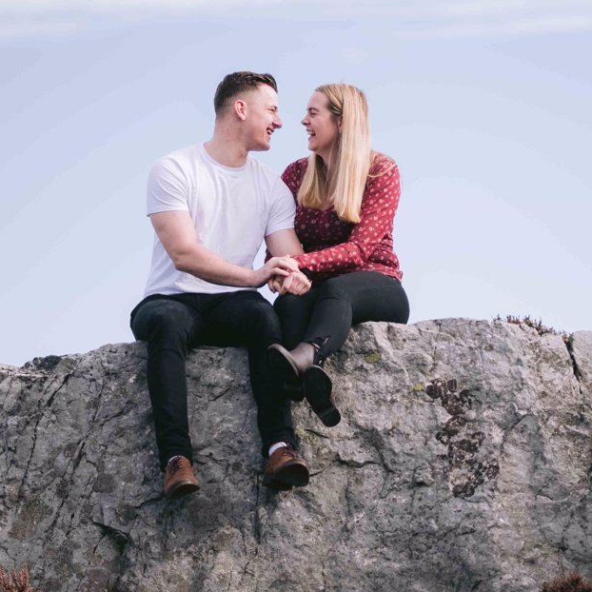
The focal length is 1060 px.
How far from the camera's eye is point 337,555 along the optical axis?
8514 mm

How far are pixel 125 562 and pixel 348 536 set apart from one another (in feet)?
6.03

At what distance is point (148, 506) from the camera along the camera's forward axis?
8752 mm

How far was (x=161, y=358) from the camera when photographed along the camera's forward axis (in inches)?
331

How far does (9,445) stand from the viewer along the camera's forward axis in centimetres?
927

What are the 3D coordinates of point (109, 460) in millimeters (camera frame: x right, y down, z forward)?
(-1569, 1384, 8940)

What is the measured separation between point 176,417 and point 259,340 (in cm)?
90

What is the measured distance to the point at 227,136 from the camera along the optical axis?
9.28 m

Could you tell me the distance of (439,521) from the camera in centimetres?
862

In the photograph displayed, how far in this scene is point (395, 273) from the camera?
9348 millimetres

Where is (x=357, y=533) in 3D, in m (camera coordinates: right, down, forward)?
(0.50, 1.92, 8.59)

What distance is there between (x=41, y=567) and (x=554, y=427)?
4.51 meters

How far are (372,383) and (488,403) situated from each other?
102 centimetres

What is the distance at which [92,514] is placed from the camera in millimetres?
8844

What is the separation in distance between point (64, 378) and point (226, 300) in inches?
67.1

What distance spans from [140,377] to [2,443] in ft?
4.54

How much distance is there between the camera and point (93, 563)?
8.69 m

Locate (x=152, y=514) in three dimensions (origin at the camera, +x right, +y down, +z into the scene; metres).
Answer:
(-1.18, 1.80, 8.73)
